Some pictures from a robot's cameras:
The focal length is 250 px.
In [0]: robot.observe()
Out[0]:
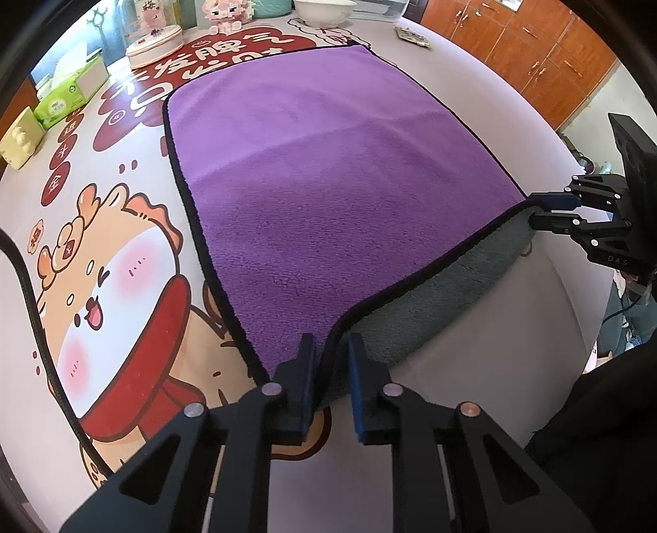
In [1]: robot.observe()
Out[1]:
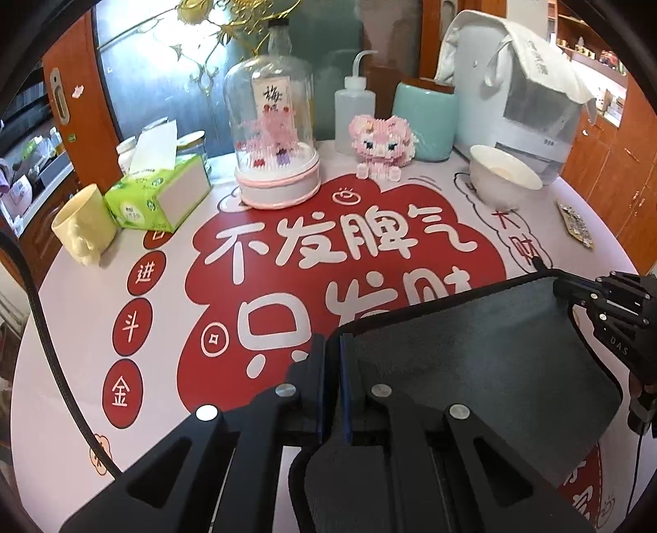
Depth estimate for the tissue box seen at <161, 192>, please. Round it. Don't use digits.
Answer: nine inches
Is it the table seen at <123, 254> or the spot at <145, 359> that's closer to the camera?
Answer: the spot at <145, 359>
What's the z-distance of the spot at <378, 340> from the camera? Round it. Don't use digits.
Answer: seven inches
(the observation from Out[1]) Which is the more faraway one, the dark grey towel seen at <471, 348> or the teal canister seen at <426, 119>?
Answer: the teal canister
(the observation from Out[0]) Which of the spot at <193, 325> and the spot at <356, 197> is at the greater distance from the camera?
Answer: the spot at <356, 197>
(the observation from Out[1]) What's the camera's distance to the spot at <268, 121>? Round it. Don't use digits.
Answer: nine inches
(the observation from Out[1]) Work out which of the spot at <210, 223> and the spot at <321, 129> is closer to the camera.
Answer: the spot at <210, 223>
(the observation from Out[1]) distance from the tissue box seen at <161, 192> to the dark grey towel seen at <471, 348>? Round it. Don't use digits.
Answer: thirteen inches
